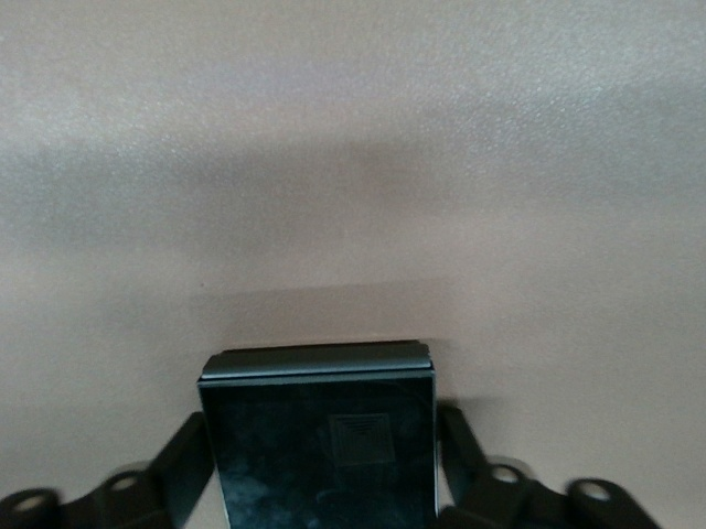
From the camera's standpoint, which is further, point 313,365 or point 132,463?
point 132,463

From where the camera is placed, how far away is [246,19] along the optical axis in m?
0.11

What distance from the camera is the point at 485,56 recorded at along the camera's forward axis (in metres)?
0.11

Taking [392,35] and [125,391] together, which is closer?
[392,35]

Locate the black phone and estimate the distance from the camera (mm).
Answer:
[320, 435], 129 mm

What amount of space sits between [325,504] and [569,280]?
10.4cm

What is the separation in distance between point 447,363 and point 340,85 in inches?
3.58

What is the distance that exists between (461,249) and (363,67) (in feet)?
0.19

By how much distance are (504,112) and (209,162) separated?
85 mm

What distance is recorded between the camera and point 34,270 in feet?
0.44

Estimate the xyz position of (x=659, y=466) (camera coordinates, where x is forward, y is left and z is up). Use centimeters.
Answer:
(14.8, -10.6, -7.0)

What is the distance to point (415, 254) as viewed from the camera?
0.13 metres

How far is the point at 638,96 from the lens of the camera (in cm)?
11.6

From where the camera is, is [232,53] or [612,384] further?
[612,384]

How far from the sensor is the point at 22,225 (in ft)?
0.43

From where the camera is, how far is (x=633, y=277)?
0.13m

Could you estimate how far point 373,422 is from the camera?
0.13m

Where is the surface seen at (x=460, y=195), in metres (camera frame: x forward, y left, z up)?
(0.124, -0.031, 0.021)
